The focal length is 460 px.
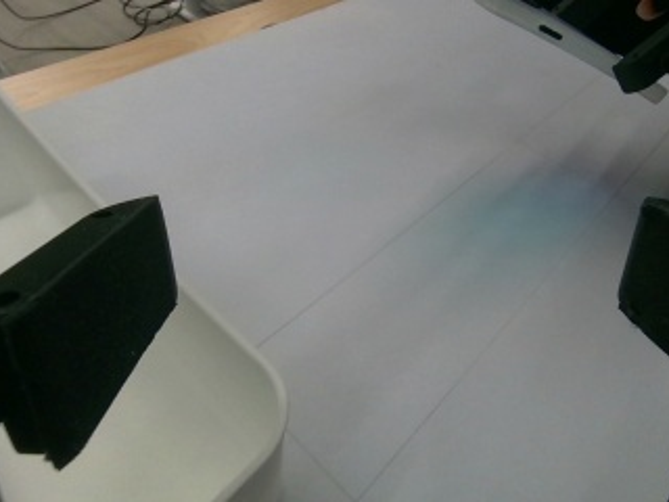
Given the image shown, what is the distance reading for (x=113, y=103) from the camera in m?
0.398

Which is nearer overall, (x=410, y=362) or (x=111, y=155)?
(x=410, y=362)

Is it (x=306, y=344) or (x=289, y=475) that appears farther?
(x=306, y=344)

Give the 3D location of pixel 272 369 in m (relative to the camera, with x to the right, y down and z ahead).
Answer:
(-0.019, 0.037, 0.143)

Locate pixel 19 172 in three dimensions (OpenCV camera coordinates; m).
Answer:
(-0.190, -0.048, 0.288)

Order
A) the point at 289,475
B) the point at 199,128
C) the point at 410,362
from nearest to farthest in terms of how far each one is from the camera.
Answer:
the point at 289,475
the point at 410,362
the point at 199,128

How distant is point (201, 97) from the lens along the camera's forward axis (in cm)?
40.9

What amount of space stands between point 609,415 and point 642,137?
29.0 cm

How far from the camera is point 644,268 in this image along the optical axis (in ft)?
0.258

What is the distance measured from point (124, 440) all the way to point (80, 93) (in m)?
0.316

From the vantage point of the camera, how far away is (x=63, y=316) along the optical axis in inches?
2.50

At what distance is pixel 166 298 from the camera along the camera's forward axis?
88 millimetres

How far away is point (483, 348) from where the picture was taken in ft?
0.841

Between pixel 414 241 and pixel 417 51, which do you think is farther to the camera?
pixel 417 51

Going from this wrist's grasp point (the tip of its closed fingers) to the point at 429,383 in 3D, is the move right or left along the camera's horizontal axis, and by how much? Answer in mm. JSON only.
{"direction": "right", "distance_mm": 39}

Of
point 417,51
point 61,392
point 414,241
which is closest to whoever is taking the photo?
point 61,392

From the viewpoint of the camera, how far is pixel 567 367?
24.9 cm

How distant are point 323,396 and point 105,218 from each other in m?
0.180

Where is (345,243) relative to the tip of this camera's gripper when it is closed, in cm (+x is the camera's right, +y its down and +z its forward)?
(-0.5, 0.0, 19.7)

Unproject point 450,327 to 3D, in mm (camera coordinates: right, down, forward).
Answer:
(69, 45, 265)

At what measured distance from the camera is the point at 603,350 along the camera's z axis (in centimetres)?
25.7

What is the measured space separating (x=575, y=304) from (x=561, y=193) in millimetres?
107

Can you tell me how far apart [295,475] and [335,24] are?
47.0 cm

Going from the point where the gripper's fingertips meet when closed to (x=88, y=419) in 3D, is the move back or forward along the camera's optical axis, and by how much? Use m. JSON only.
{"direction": "back", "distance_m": 0.039}

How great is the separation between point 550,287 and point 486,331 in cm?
6.1

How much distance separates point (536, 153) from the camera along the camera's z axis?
0.374 metres

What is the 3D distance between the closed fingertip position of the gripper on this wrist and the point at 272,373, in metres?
0.064
